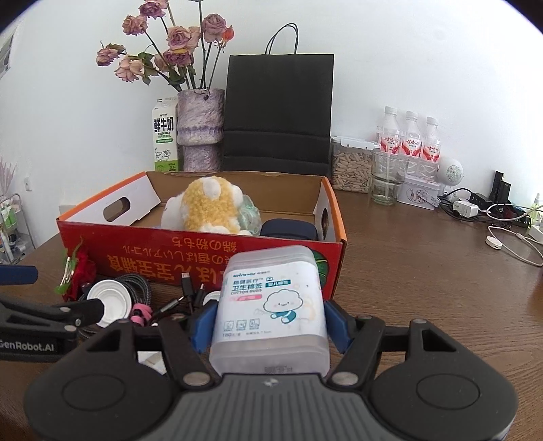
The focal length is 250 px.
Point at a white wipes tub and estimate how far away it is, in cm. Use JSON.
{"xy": [270, 323], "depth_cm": 11.3}
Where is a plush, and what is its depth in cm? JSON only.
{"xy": [210, 204], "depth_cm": 23.8}
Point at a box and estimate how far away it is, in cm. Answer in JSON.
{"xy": [117, 212], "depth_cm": 35.1}
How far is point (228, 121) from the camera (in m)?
0.552
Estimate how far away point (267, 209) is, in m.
0.432
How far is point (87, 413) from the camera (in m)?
0.034
